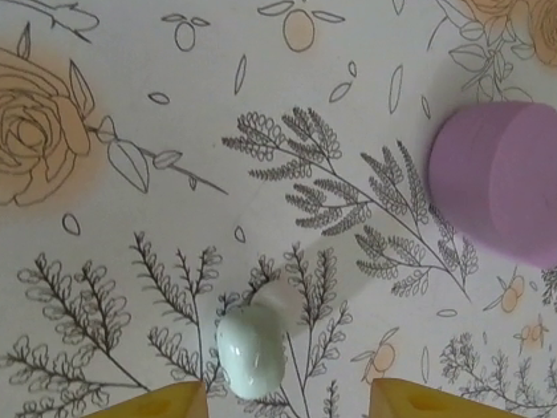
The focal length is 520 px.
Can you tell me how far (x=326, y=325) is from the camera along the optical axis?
14.2 centimetres

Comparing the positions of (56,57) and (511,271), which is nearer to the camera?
(56,57)

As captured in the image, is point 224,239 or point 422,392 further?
point 224,239

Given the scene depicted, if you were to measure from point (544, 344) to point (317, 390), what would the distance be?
0.409ft

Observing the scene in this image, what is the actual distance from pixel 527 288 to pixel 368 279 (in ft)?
0.29

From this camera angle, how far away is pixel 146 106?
0.10m

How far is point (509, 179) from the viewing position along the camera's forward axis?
135 millimetres

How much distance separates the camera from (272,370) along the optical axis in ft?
0.40

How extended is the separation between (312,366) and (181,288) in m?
0.05

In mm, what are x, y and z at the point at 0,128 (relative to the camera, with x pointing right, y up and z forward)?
(-48, 14, 89)

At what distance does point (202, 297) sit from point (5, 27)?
0.07m

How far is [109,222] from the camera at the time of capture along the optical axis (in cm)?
10.3

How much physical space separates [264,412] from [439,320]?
7.0 centimetres

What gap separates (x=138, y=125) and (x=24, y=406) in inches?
2.33

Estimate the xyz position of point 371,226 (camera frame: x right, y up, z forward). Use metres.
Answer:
(0.026, -0.005, 0.145)

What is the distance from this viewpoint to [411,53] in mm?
141

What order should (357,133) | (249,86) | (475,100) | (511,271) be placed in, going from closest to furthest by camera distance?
(249,86) < (357,133) < (475,100) < (511,271)

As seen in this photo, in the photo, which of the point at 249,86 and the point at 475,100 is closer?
the point at 249,86

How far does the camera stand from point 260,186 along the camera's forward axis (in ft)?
0.40

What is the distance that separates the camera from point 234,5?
109 mm

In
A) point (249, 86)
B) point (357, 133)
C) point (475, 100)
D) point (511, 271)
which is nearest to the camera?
point (249, 86)

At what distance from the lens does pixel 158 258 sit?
0.11 metres

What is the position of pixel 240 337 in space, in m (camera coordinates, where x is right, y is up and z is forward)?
(-0.009, -0.030, 0.119)
